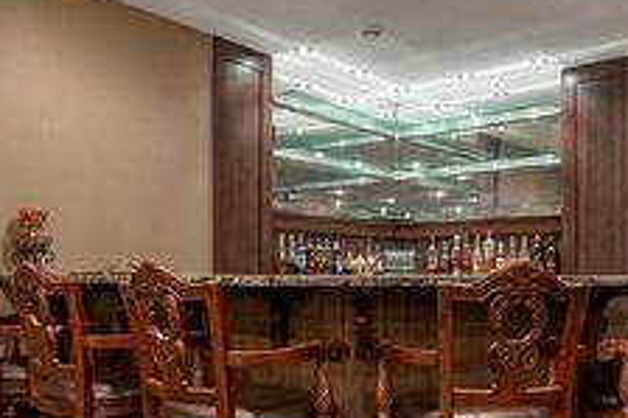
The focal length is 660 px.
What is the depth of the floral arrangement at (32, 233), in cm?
330.7
